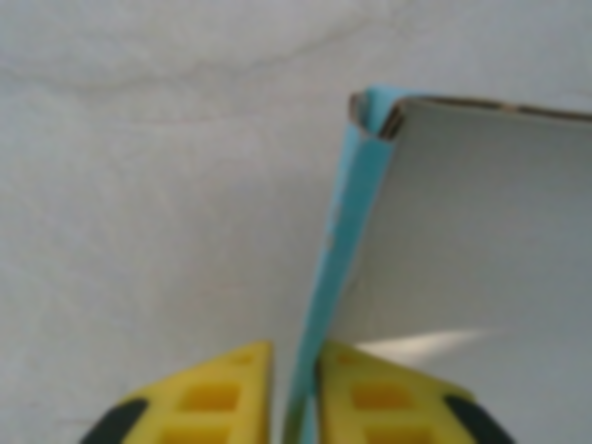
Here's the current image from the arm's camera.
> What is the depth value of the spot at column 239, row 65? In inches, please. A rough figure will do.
5 inches
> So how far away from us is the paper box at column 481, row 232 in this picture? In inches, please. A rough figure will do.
5 inches
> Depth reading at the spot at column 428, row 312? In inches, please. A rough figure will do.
5 inches
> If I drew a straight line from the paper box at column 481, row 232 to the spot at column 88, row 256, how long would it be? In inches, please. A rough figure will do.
5 inches
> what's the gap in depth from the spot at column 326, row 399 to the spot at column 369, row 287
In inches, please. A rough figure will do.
3 inches
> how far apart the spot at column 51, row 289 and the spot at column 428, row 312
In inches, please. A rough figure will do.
5 inches
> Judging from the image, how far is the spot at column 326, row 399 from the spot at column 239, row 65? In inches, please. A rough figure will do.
4 inches
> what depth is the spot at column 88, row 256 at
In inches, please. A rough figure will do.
4 inches
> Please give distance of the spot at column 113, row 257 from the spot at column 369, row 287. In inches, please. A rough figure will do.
3 inches
